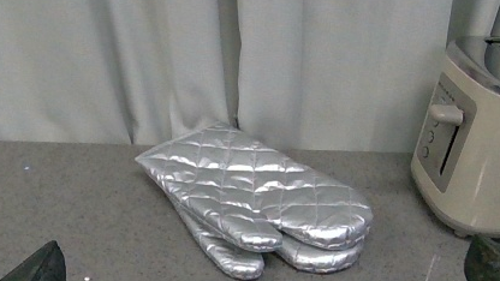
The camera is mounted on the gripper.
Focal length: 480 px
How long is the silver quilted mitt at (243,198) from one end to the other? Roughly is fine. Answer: ~11 in
